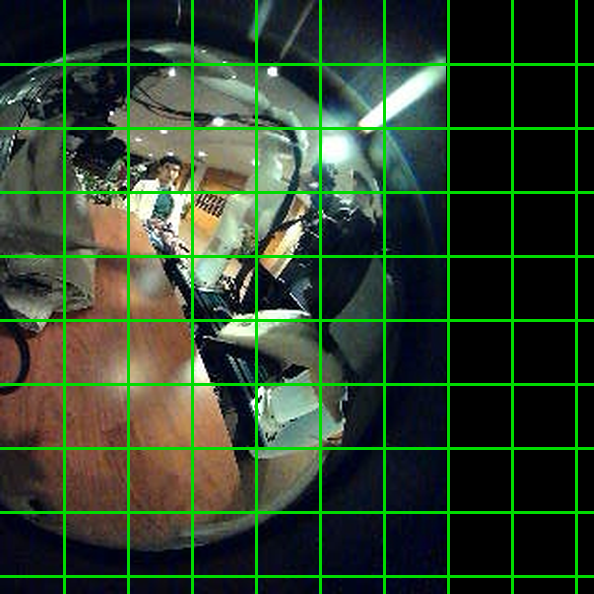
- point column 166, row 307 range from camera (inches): 10.0
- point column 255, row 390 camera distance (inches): 8.7
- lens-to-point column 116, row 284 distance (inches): 9.9
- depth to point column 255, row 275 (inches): 15.8
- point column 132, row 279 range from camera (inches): 11.1
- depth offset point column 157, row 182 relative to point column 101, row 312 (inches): 31.6
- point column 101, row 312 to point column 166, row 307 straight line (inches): 4.6
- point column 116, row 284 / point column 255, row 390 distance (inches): 14.7
